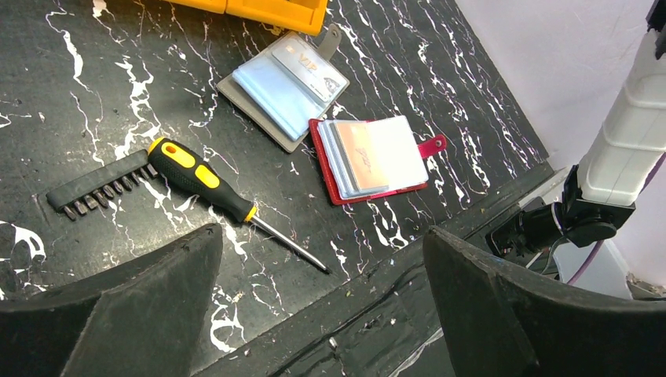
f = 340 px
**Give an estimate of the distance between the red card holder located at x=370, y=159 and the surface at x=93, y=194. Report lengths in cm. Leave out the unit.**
28.1

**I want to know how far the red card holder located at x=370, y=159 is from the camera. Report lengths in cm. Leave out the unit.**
41.2

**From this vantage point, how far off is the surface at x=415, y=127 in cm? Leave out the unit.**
50.7

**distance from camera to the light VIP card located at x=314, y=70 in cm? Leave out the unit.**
42.3

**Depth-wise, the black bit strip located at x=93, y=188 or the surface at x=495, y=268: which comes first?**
surface at x=495, y=268

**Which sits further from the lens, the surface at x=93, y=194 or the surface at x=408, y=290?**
surface at x=408, y=290

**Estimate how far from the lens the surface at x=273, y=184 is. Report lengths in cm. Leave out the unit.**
34.8

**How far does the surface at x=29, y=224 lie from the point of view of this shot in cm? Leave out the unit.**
23.6

